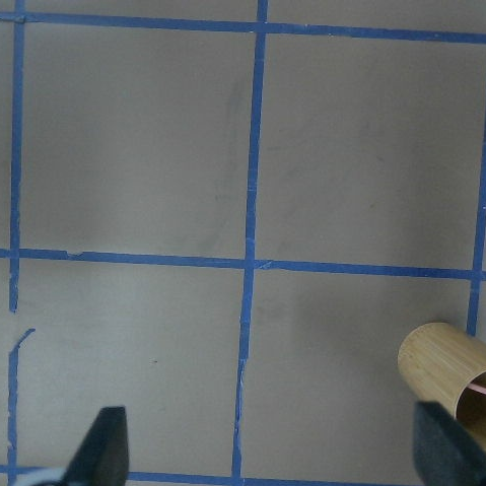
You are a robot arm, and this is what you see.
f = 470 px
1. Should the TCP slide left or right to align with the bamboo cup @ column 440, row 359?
Relative to the end effector, the bamboo cup @ column 440, row 359 falls on the right.
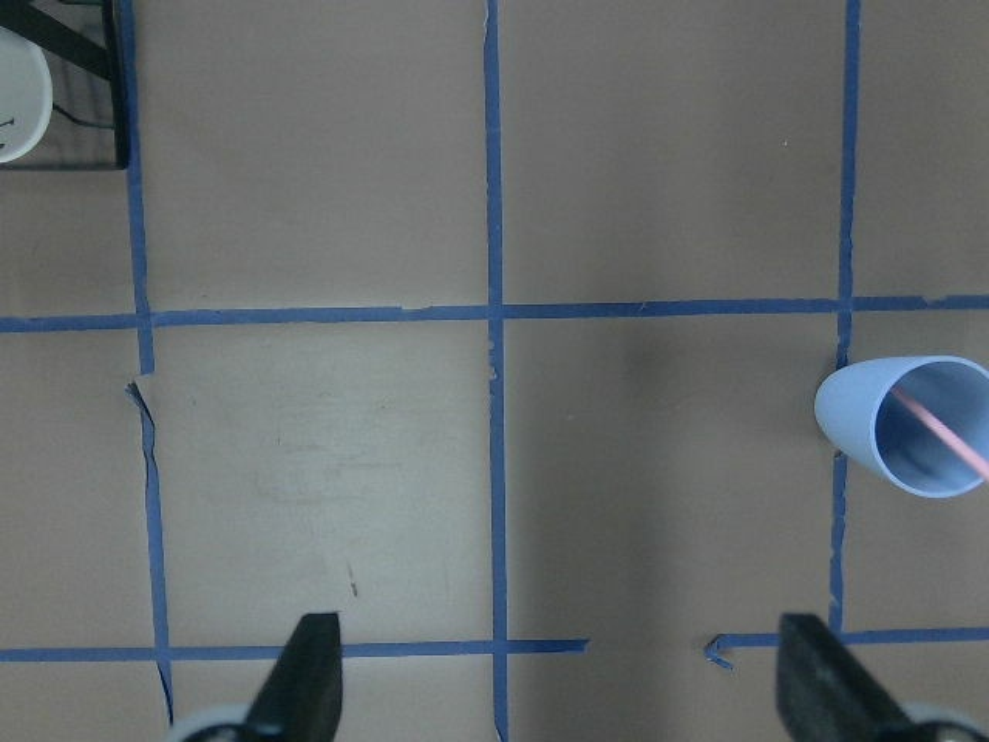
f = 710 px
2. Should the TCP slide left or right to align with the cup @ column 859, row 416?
Relative to the end effector, the cup @ column 859, row 416 falls on the right.
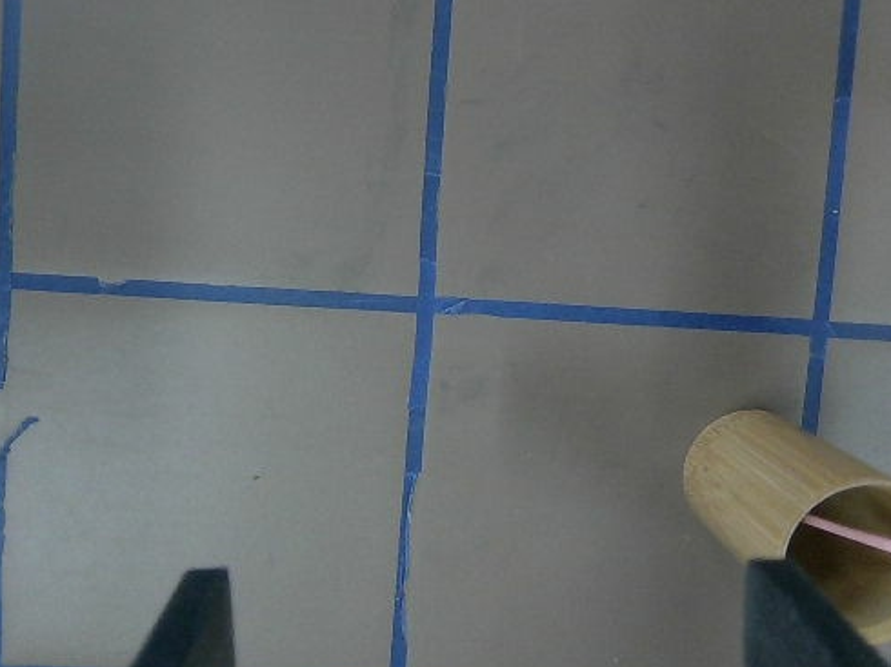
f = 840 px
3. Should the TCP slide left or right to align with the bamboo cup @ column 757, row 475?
Relative to the end effector, the bamboo cup @ column 757, row 475 falls on the right.
